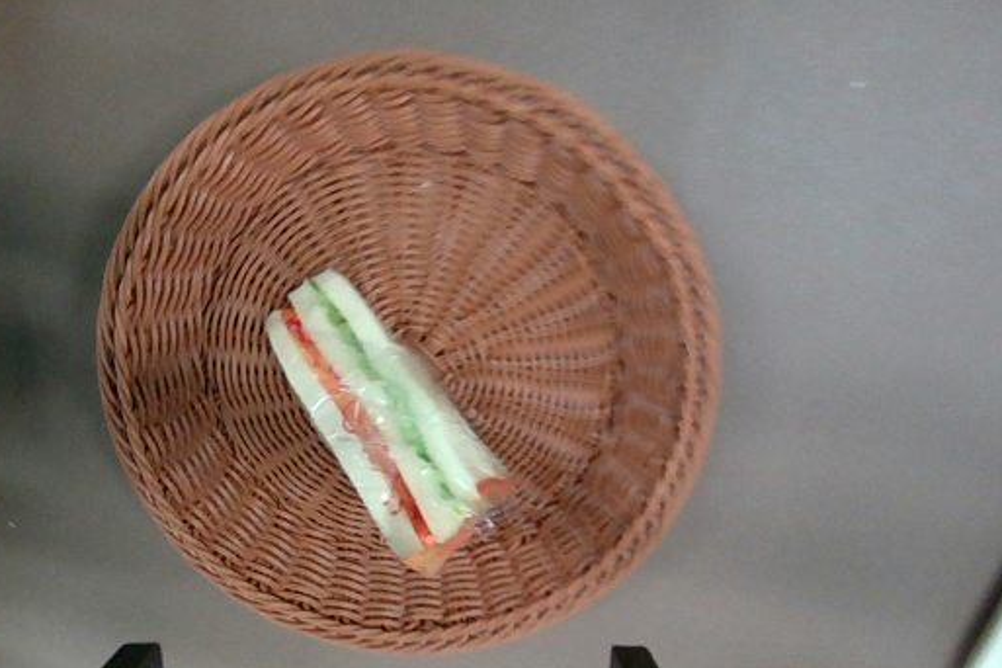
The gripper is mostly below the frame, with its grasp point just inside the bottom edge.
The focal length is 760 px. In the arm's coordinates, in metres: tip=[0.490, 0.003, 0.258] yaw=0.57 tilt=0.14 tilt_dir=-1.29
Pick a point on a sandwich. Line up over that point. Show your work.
Sandwich: pixel (428, 481)
Going straight down, the gripper lands at: (432, 423)
Offset right in the image ≈ -0.001 m
Offset up in the image ≈ -0.017 m
Image right, in the arm's axes = (cos(yaw), sin(yaw)) = (cos(0.57), sin(0.57)) = (0.842, 0.540)
Image up, in the arm's axes = (-sin(yaw), cos(yaw)) = (-0.540, 0.842)
Move = offset right × image right + offset up × image up = -0.001 × (0.842, 0.540) + (-0.017) × (-0.540, 0.842) = (0.008, -0.015) m
Goal = tip + move = (0.490, 0.003) + (0.008, -0.015) = (0.498, -0.012) m
Length of the move = √(0.008² + (-0.015)²) = 0.017 m
Lined up before the move (within 0.02 m)? 0.017 < 0.02, so yes
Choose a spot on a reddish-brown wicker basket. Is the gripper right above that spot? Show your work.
Reddish-brown wicker basket: pixel (493, 217)
Going straight down, the gripper lands at: (432, 423)
Offset right in the image ≈ 0.027 m
Offset up in the image ≈ 0.080 m
Image right, in the arm's axes = (cos(yaw), sin(yaw)) = (cos(0.57), sin(0.57)) = (0.842, 0.540)
Image up, in the arm's axes = (-sin(yaw), cos(yaw)) = (-0.540, 0.842)
Move = offset right × image right + offset up × image up = 0.027 × (0.842, 0.540) + 0.080 × (-0.540, 0.842) = (-0.020, 0.082) m
Goal = tip + move = (0.490, 0.003) + (-0.020, 0.082) = (0.470, 0.085) m
Length of the move = √((-0.020)² + 0.082²) = 0.084 m
Lined up (within 0.02 m)? 0.084 ≥ 0.02, so no
